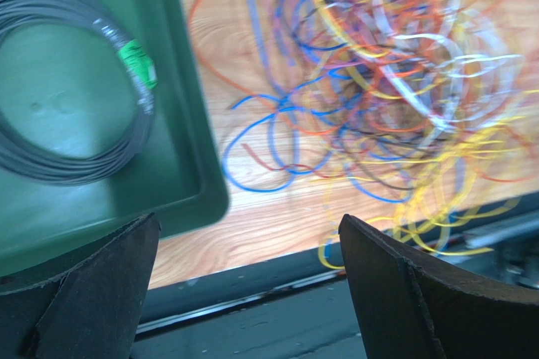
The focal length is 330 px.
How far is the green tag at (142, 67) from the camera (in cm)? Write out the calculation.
True size ≈ 3.1 cm
Edge pixels: (125, 45), (155, 84)
Apparent size = sqrt((155 - 125)^2 + (84 - 45)^2) = 49 px
Depth = focal length * true size / apparent size = 330 * 3.1 / 49 = 20.9 cm
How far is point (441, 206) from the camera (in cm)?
34.7
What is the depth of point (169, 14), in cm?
21.7
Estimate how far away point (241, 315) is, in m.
0.282
